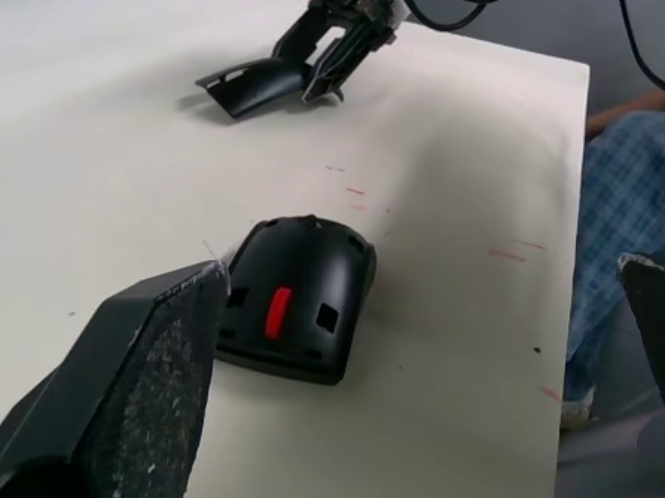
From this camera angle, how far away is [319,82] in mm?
436

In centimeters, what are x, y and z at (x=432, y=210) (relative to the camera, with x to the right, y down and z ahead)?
(6.0, -2.3, 34.6)

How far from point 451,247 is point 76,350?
0.869 feet

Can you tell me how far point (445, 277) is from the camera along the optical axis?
293 millimetres

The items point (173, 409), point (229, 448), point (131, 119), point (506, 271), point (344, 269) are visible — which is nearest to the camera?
point (173, 409)

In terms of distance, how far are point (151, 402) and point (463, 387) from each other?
181mm

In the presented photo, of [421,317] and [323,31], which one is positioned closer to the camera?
[421,317]

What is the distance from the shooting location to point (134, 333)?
7.0 centimetres

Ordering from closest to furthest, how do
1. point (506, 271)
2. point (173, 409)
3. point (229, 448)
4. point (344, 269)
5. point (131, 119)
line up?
point (173, 409)
point (229, 448)
point (344, 269)
point (506, 271)
point (131, 119)

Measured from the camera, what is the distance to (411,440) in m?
0.21

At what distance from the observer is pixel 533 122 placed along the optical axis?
0.49 metres

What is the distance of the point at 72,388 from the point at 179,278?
0.02 metres

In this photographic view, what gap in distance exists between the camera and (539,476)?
20.2 cm

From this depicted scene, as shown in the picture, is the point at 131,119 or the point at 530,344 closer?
the point at 530,344

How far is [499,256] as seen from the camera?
314 millimetres

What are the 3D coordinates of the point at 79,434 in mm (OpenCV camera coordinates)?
(-24, 18, 59)

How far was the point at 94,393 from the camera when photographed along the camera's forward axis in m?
0.06

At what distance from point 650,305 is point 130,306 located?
7.8cm

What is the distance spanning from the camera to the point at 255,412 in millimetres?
214

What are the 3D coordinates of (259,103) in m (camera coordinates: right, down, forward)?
(-0.052, -0.104, 0.418)

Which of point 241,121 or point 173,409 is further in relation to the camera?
point 241,121

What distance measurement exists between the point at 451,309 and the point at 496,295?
0.092ft

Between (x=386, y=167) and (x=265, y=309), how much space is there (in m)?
0.19
